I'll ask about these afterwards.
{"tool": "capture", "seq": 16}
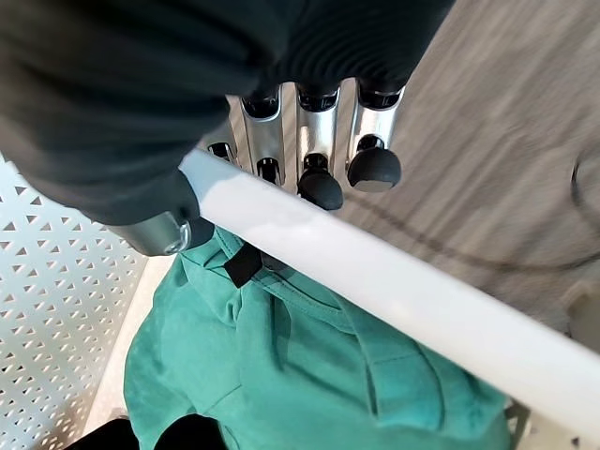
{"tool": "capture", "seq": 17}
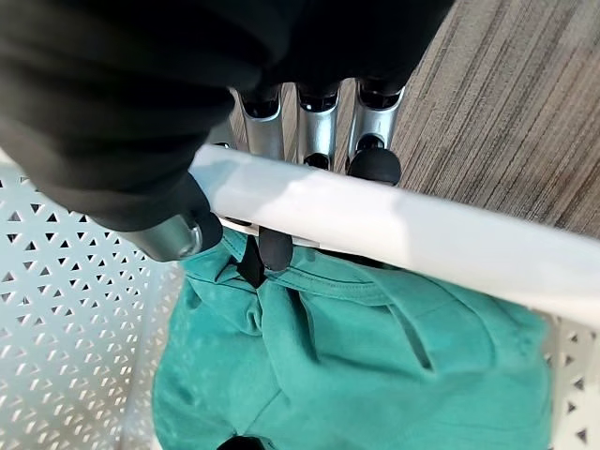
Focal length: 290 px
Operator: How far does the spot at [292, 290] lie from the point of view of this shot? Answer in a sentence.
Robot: From the lens, the spot at [292, 290] is about 14.6 centimetres away.
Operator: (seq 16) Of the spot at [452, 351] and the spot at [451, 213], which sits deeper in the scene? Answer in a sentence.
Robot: Of the spot at [452, 351] and the spot at [451, 213], the one with the larger depth is the spot at [451, 213].
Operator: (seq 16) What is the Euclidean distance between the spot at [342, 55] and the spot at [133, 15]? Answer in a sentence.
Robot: In the real scene, the spot at [342, 55] and the spot at [133, 15] are separated by 5.0 centimetres, point to point.
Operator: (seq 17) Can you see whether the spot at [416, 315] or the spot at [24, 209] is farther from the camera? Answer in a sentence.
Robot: Of the spot at [416, 315] and the spot at [24, 209], the one sitting further away is the spot at [24, 209].
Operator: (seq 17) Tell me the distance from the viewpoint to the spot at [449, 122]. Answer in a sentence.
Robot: Looking through the camera, the spot at [449, 122] is about 64.4 centimetres away.
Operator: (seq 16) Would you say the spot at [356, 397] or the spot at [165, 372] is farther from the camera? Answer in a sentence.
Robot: Seen from the camera, of the spot at [356, 397] and the spot at [165, 372] the further one is the spot at [165, 372].
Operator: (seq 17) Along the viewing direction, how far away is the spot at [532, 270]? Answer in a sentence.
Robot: The spot at [532, 270] sits 7.8 centimetres from the camera.
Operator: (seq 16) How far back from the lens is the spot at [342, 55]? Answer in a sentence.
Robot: The z-distance from the camera to the spot at [342, 55] is 7.2 centimetres.
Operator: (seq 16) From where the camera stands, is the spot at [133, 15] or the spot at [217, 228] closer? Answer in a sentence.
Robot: Of the spot at [133, 15] and the spot at [217, 228], the shallower in depth is the spot at [133, 15].
